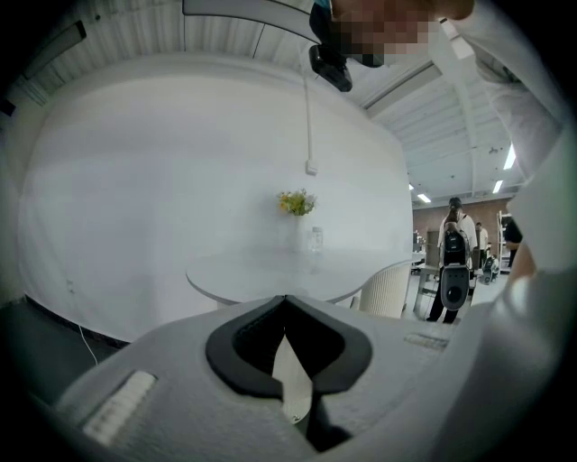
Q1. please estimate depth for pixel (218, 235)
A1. It's roughly 28 inches from the lens.

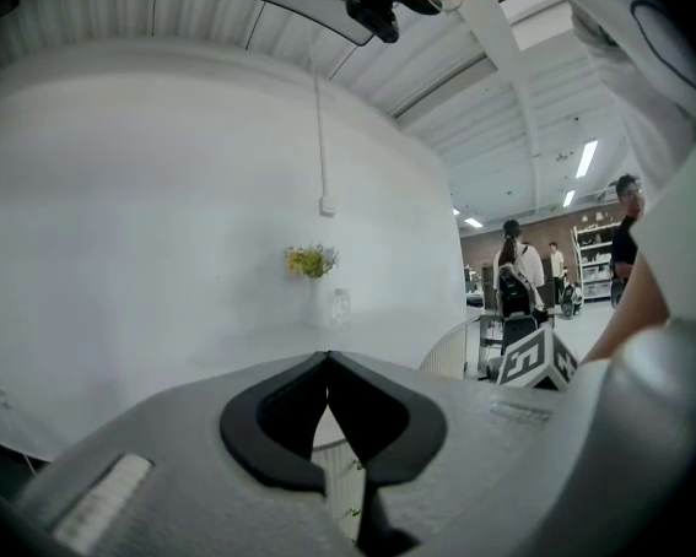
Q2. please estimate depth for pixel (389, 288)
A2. It's roughly 49 inches from the lens.

